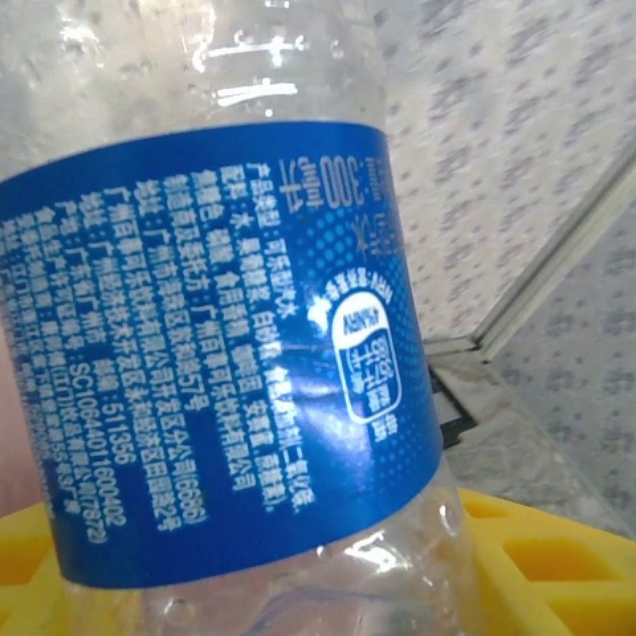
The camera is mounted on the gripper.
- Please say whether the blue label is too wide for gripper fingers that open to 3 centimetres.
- Yep.
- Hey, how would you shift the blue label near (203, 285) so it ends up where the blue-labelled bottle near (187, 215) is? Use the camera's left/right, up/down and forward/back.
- Left: 0.2 centimetres, then up: 0.8 centimetres, then back: 0.0 centimetres.
